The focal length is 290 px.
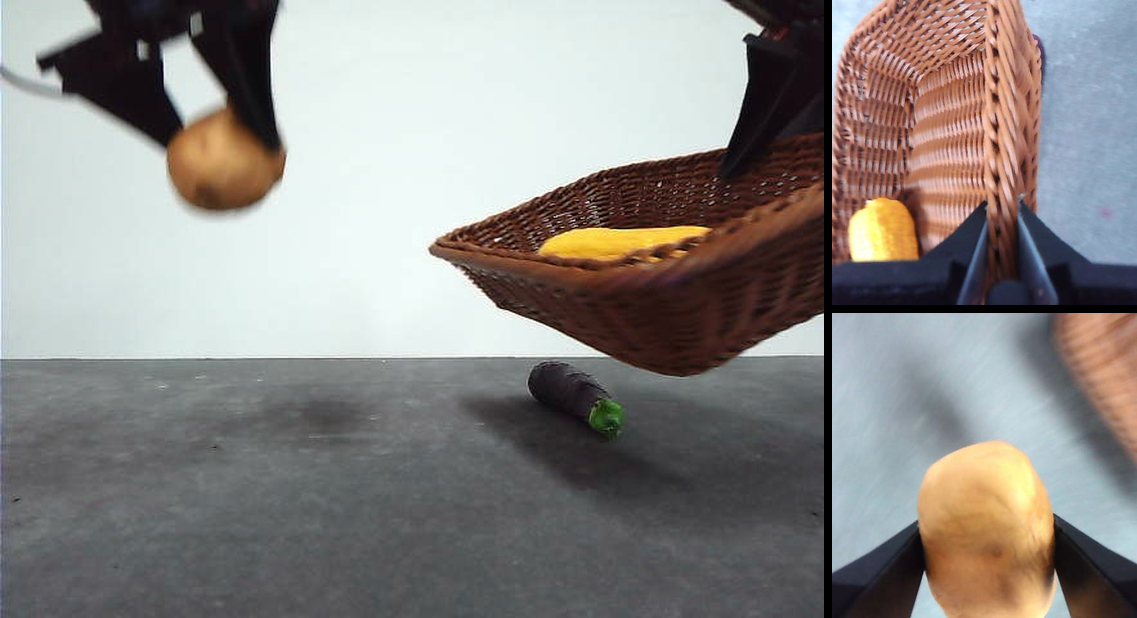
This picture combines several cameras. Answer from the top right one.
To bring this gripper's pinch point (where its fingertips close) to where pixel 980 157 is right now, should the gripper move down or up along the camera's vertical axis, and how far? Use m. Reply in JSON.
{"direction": "up", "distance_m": 0.022}

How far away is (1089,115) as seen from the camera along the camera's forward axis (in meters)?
0.30

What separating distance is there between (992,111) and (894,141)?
0.539 ft

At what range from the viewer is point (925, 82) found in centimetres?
26.7

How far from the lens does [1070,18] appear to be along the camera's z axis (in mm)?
339

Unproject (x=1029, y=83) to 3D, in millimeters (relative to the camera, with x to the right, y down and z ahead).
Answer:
(22, -34, 142)

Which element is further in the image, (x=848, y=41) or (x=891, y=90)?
(x=891, y=90)

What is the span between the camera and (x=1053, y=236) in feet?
0.31

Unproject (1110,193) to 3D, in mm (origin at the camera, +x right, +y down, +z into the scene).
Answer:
(124, 41, 277)

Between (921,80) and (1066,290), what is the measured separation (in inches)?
9.65

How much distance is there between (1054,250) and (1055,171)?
0.23 metres

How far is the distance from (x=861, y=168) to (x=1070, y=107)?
21.8 cm

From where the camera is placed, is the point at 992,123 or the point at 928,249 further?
the point at 928,249

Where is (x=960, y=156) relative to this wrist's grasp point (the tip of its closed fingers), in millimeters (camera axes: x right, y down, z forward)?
(-27, -23, 71)

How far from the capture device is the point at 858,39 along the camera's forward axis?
237mm

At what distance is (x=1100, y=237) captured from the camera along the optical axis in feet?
0.89

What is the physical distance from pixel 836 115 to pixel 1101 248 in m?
0.26

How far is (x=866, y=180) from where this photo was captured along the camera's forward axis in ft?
0.80

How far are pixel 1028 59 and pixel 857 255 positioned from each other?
16.7cm

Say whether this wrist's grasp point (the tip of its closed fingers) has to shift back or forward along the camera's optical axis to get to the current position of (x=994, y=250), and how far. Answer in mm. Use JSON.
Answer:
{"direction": "back", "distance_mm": 29}

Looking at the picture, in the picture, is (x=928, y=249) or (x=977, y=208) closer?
(x=977, y=208)

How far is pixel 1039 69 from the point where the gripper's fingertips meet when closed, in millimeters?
83

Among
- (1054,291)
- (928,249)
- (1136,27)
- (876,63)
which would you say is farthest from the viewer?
(1136,27)

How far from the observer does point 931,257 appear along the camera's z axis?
83 millimetres

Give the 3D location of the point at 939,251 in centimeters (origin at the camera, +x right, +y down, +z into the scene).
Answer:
(-1.3, 2.9, 8.6)

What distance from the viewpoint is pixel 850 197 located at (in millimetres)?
235

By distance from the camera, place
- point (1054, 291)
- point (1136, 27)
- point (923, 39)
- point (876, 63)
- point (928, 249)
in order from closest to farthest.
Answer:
point (1054, 291) < point (928, 249) < point (923, 39) < point (876, 63) < point (1136, 27)
